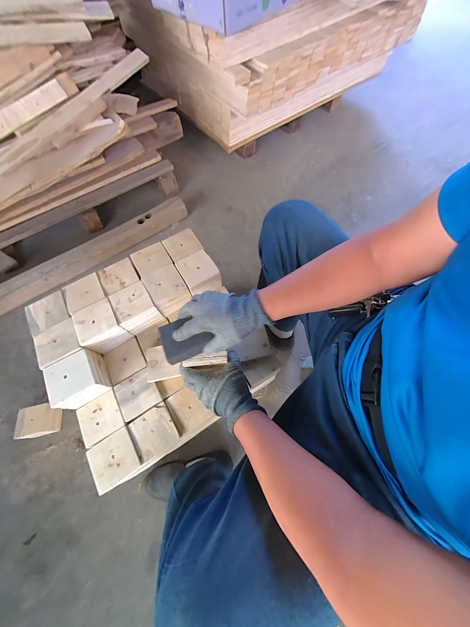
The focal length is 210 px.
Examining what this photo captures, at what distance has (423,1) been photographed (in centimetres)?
106.8

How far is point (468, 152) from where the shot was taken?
1252 mm

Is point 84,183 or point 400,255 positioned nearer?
point 400,255

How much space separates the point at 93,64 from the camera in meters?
0.78

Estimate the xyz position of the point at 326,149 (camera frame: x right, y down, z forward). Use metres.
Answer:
(0.585, -1.048, 1.366)

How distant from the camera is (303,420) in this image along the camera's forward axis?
1.162ft

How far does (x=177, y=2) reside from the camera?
65.6 centimetres

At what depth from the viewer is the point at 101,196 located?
97.0 cm

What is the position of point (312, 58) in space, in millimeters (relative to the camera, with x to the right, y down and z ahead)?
(322, -1062, 888)

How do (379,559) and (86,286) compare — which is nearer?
(379,559)

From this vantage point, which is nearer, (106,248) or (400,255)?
(400,255)

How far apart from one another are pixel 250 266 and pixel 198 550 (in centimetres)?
90.4

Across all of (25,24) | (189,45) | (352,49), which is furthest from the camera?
(352,49)

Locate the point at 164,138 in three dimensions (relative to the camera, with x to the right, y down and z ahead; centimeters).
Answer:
(-34.0, -84.5, 102.9)

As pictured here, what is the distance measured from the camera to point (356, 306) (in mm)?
386

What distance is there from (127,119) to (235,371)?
1.02 metres

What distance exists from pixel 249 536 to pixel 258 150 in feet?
5.22

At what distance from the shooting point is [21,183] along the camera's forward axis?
751 mm

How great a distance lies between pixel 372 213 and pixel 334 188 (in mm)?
251

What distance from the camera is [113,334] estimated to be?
1.668 feet

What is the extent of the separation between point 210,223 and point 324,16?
905mm

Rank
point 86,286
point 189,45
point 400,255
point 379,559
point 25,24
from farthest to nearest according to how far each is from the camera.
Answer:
1. point 189,45
2. point 25,24
3. point 86,286
4. point 400,255
5. point 379,559

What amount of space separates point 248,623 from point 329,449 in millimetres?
195
